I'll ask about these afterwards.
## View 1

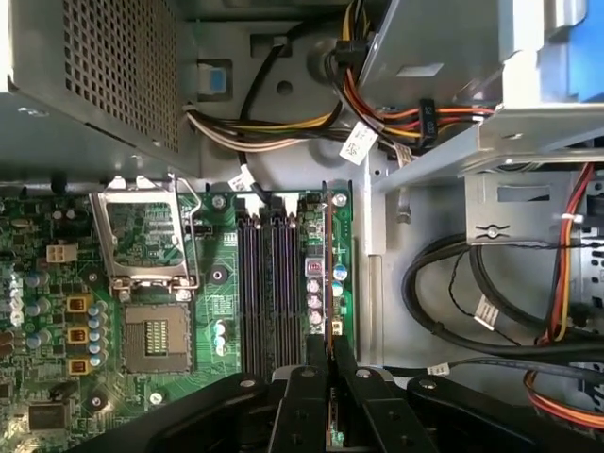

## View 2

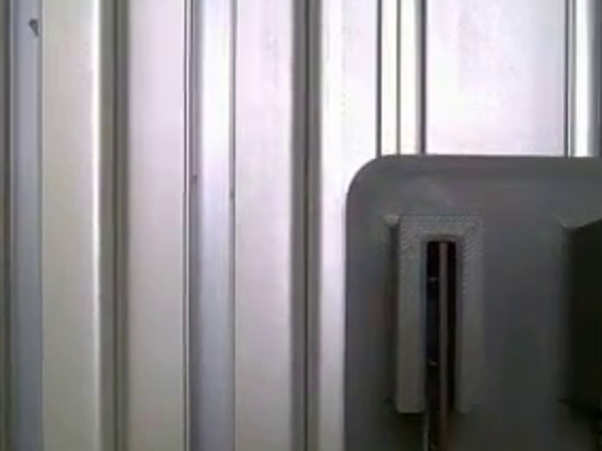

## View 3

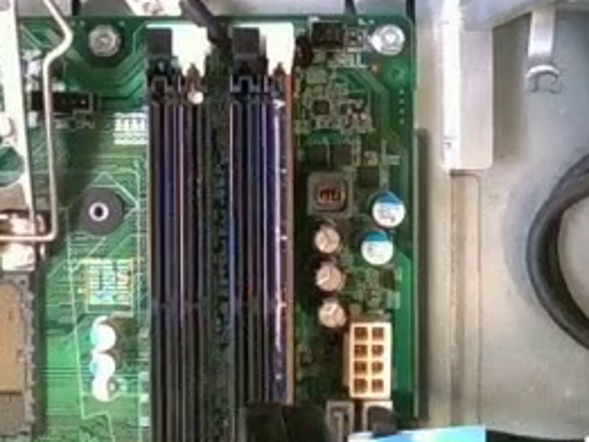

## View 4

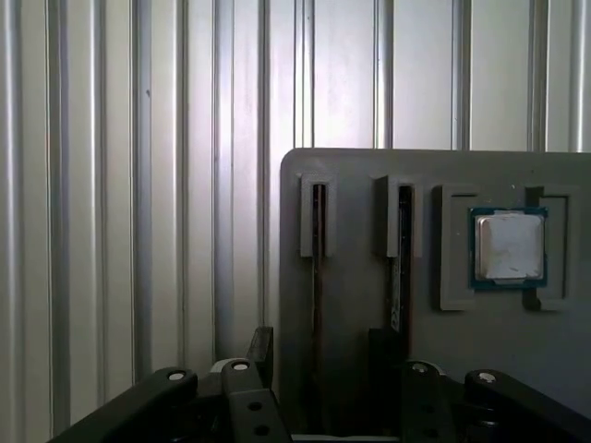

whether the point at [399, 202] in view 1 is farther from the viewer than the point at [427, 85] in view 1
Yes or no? Yes.
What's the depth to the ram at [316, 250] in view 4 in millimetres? 154 mm.
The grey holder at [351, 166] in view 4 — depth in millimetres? 171 mm.
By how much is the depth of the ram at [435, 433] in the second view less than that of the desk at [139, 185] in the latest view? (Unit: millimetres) 31 mm.
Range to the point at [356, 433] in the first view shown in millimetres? 100 mm.
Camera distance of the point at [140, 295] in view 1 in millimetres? 219 mm.
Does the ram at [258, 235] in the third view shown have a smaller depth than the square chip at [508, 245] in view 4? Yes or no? No.
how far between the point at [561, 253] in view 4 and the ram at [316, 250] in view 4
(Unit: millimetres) 115 mm.
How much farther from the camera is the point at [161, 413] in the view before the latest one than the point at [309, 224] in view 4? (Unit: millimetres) 72 mm.
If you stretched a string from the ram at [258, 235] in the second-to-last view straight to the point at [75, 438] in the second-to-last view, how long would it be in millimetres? 71 mm.
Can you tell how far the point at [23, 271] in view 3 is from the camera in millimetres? 222 mm.
